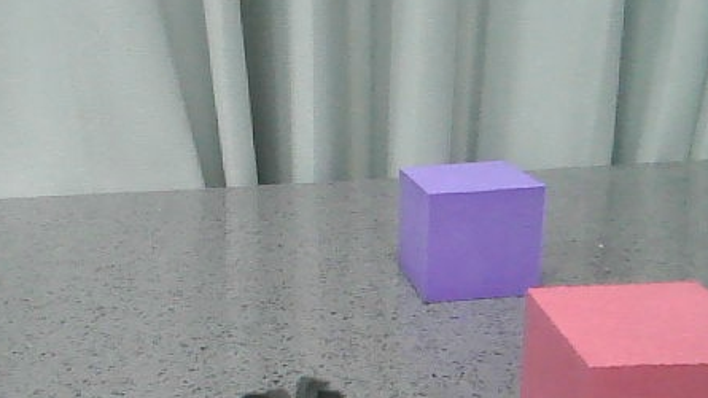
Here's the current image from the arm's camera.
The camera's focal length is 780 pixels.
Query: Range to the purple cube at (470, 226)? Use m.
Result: The depth is 0.398 m.
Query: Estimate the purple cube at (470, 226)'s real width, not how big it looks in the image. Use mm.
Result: I'd estimate 78 mm.
